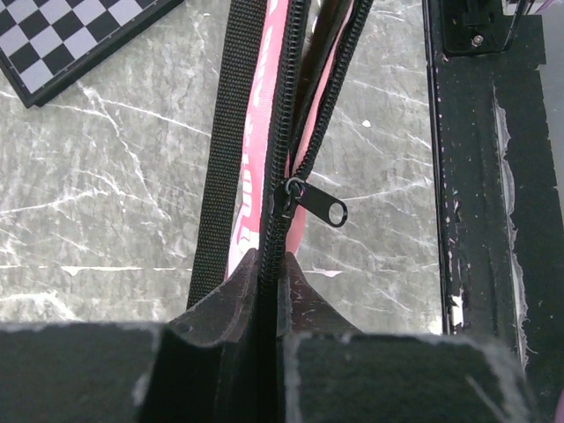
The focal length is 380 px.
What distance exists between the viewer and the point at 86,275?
447 mm

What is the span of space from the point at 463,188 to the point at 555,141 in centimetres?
11.2

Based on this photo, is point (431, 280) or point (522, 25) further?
point (522, 25)

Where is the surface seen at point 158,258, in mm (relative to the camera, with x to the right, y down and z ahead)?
(-142, 54, 440)

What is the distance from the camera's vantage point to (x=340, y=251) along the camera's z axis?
41.4 centimetres

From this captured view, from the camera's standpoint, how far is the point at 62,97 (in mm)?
508

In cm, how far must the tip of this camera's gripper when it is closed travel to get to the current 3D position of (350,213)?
28.5

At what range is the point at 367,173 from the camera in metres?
0.430

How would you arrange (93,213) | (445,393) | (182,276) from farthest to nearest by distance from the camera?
(93,213)
(182,276)
(445,393)

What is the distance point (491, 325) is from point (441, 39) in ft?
1.092

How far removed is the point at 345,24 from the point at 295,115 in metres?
0.031

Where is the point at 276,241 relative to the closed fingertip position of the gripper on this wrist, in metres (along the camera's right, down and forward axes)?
(0.001, -0.009, -0.035)

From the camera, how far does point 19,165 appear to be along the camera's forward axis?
19.41 inches

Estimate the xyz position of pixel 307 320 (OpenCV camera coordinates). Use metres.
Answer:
(0.005, 0.023, 0.082)

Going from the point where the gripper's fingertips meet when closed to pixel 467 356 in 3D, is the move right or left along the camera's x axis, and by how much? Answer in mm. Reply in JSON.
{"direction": "right", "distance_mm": 19}

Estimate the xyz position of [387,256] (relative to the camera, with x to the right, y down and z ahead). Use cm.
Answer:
(11.3, 4.9, 40.6)

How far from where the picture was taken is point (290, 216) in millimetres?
115

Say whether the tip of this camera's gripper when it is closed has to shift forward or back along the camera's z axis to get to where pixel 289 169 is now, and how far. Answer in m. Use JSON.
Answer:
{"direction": "back", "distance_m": 0.032}

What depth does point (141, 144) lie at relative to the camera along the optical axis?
1.564 feet

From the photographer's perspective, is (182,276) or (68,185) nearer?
(182,276)

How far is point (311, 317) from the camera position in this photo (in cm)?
8.4

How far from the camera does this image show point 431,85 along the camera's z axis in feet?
1.463

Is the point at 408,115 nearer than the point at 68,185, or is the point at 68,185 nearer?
the point at 408,115

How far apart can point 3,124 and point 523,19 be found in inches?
26.38

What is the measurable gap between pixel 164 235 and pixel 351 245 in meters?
0.215

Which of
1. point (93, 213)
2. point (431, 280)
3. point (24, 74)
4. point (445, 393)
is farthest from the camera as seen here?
point (24, 74)

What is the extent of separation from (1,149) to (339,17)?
549 mm
